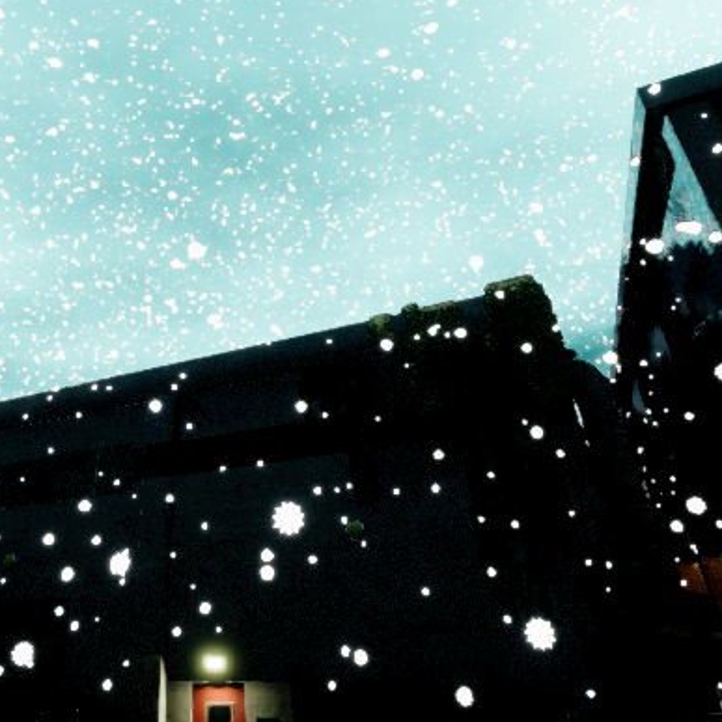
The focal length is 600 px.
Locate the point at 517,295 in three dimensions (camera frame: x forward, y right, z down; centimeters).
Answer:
(1582, 383, -174)

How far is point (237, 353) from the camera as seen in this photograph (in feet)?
59.0

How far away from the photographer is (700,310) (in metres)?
21.3

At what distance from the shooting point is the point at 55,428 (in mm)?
19586

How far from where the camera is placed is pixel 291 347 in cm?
1748

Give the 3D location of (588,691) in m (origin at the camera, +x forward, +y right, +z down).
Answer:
(12.36, 3.88, 5.77)

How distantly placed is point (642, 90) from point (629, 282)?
1123 cm

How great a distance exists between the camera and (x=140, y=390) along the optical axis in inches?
736

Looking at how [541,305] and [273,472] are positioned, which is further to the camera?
[273,472]

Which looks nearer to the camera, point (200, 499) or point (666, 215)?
point (200, 499)

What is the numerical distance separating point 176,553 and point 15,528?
630 cm

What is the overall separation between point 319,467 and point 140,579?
5935mm

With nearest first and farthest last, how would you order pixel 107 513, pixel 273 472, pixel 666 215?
pixel 273 472 < pixel 107 513 < pixel 666 215

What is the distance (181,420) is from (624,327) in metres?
22.4

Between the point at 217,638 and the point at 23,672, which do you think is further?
the point at 23,672

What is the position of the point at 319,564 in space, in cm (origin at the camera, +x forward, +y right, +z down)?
(1569, -117, 495)

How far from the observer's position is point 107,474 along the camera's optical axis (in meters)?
18.5

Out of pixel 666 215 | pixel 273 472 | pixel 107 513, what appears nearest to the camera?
pixel 273 472

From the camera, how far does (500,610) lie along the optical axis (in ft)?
46.9

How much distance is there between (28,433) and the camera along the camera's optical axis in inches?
782

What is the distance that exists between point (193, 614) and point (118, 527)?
3.54 meters

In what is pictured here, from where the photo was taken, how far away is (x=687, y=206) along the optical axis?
18774mm

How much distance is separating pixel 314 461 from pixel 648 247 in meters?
10.9
